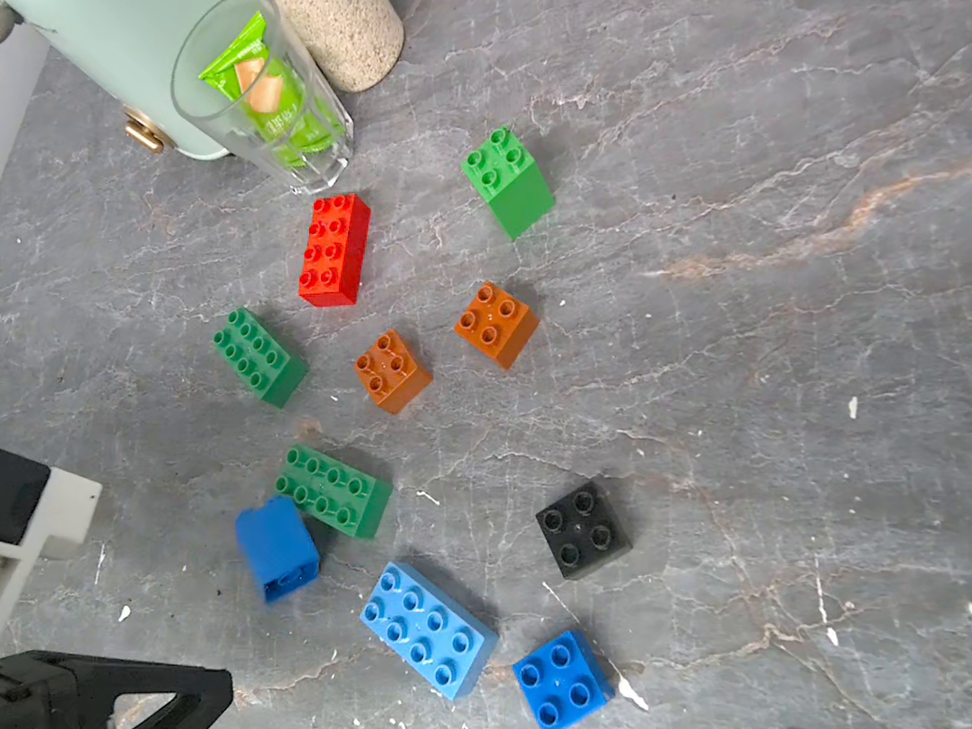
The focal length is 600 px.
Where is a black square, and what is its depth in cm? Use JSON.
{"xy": [579, 526], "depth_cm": 27.4}
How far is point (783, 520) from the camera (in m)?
0.260
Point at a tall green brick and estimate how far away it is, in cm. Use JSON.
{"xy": [263, 362], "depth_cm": 38.0}
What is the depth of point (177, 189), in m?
0.492
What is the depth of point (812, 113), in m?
0.298
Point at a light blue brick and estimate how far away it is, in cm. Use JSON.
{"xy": [412, 616], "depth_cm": 29.8}
